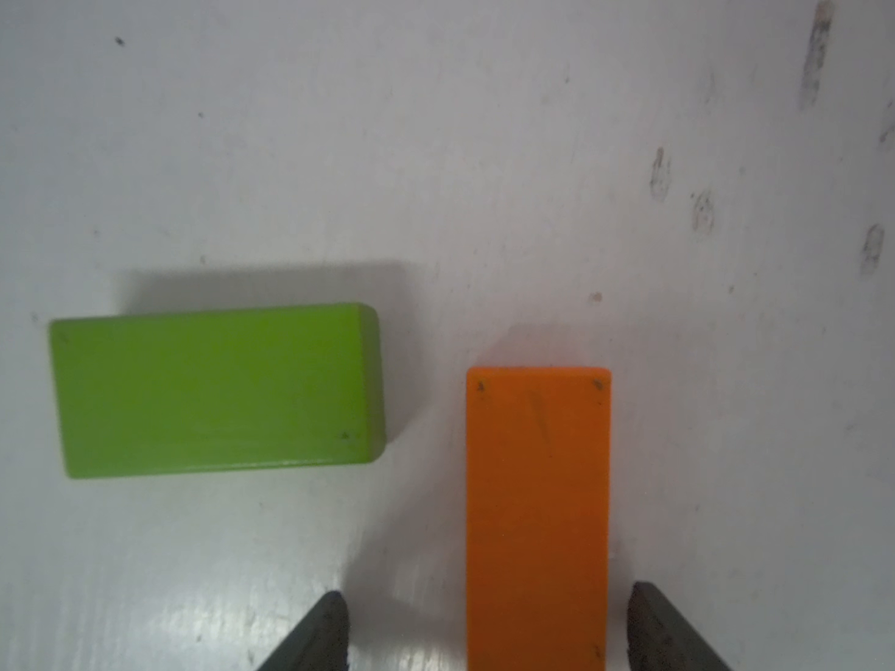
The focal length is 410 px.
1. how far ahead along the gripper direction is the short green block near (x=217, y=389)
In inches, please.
0.3
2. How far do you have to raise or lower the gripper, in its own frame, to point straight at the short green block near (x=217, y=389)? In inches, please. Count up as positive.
2.0
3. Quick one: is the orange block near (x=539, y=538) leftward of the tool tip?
nope
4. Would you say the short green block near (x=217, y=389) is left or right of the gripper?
left
